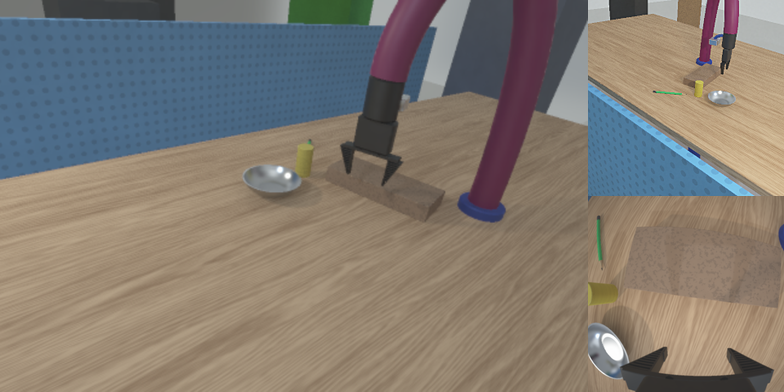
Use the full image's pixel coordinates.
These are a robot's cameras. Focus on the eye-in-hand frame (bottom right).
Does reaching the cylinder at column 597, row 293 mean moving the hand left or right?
Left.
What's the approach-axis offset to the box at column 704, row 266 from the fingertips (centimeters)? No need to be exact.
3 cm.
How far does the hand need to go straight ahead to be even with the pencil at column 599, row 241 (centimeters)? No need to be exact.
6 cm.
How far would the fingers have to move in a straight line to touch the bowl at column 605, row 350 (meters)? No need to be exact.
0.21 m.
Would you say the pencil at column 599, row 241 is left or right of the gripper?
Left.
